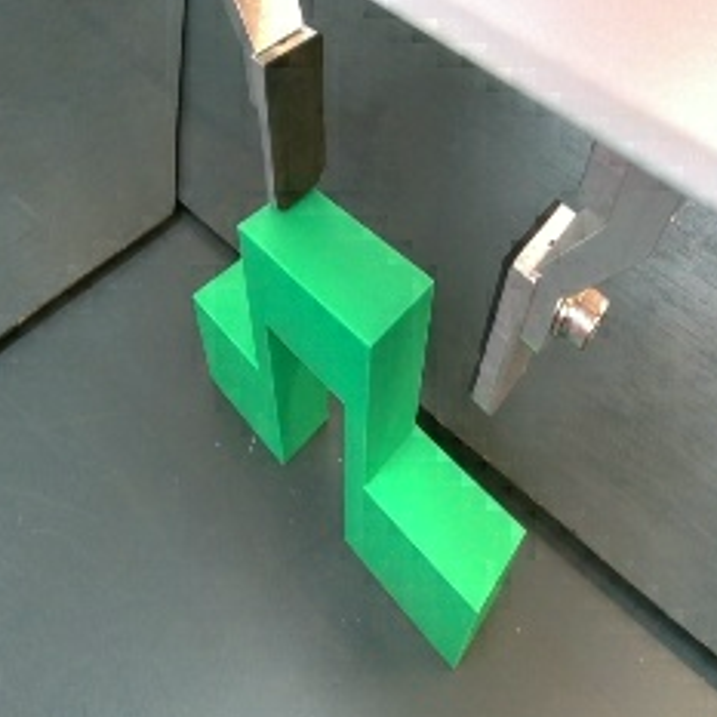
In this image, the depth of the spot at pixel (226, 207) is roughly 0.308 metres.
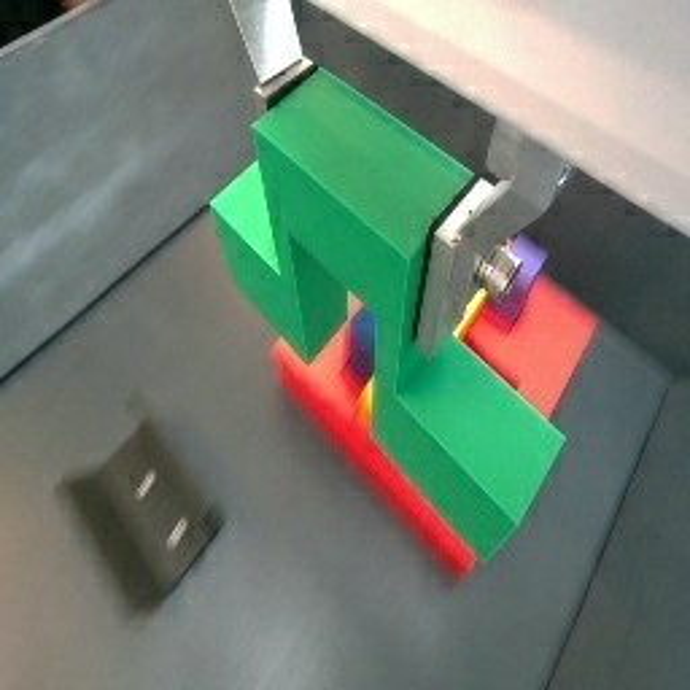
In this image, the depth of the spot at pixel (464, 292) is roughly 0.115 metres.
